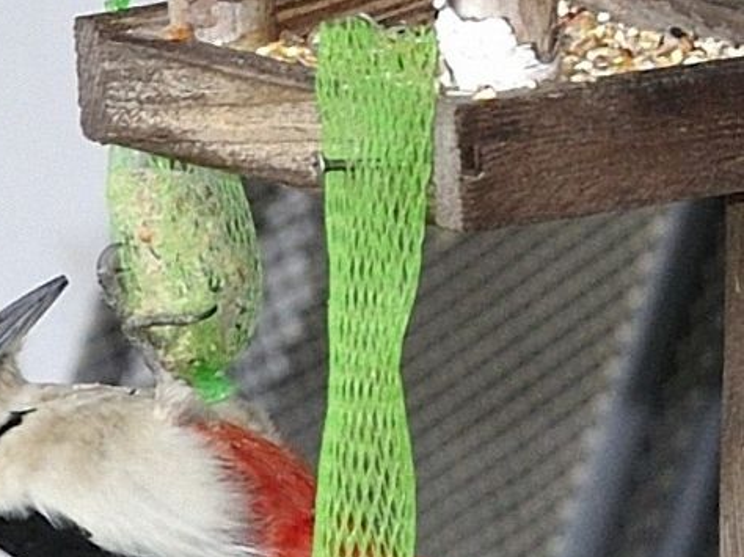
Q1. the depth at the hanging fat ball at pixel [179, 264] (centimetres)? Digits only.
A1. 108.0

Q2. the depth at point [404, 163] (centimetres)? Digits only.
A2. 93.8

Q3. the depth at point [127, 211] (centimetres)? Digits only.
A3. 109.5

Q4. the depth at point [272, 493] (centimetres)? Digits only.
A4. 105.3

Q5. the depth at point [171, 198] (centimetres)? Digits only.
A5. 108.5

